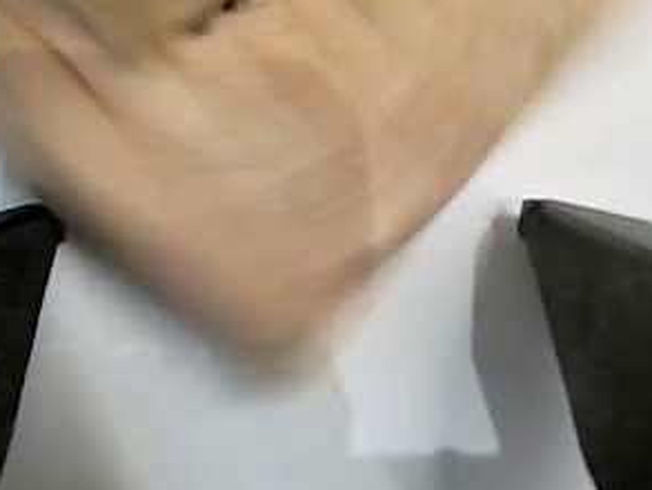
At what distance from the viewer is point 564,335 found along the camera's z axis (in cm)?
8.5

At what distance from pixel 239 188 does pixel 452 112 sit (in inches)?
1.40

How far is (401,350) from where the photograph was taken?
99 millimetres

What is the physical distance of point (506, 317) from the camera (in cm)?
10.1

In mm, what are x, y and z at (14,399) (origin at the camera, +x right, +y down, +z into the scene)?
(-38, 19, 85)

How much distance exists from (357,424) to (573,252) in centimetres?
3.8

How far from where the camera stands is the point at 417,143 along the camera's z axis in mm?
100

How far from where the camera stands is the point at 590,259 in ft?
0.268

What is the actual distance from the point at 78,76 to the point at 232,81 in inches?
0.89

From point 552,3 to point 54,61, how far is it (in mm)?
79

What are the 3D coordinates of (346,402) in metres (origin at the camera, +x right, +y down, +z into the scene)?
(0.003, 0.022, 0.098)

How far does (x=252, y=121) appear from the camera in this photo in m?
0.093

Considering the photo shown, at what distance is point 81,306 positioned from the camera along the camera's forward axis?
0.321 ft

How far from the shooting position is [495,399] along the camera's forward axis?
3.88 inches

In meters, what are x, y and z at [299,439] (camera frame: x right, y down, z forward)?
(-0.004, 0.027, 0.097)

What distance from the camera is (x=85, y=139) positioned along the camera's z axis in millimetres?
95
